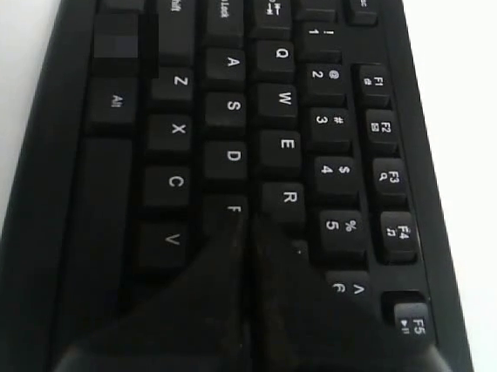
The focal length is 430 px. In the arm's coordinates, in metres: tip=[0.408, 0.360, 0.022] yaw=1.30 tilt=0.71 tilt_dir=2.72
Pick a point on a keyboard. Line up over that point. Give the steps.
Keyboard: at (201, 95)
Where the gripper would land: (240, 268)
Offset right in the picture ~ -0.014 m
Offset up in the picture ~ 0.061 m
Picture right, in the arm's axes = (cos(yaw), sin(yaw)) = (cos(1.30), sin(1.30)) = (0.267, 0.964)
Picture up, in the arm's axes = (-sin(yaw), cos(yaw)) = (-0.964, 0.267)
Move = offset right * picture right + offset up * picture up = -0.014 * (0.267, 0.964) + 0.061 * (-0.964, 0.267) = (-0.063, 0.003) m
New position = tip + move = (0.408, 0.360) + (-0.063, 0.003) = (0.345, 0.363) m
Distance to move = sqrt((-0.063)**2 + 0.003**2) = 0.063 m
Lined up already (within 0.02 m)? 0.063 >= 0.02, so no
